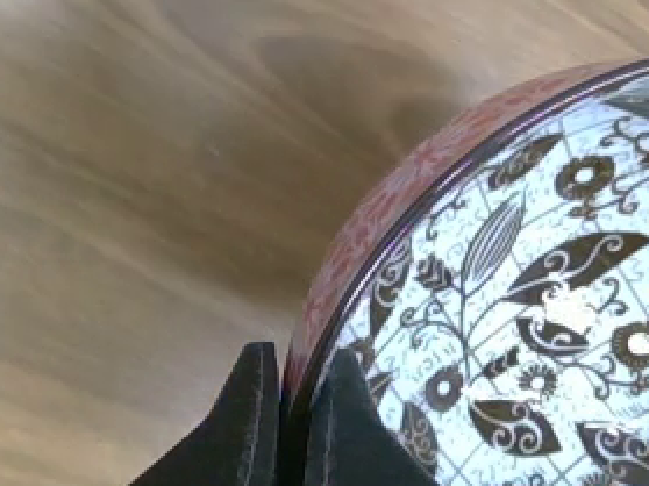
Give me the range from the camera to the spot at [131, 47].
About 19.7 cm from the camera.
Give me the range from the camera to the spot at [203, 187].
About 20.8 cm from the camera.
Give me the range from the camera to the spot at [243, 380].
About 12.7 cm from the camera.
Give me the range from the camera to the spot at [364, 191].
About 21.8 cm from the camera.
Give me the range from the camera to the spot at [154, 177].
About 20.4 cm from the camera.
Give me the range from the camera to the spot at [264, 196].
About 21.2 cm from the camera.
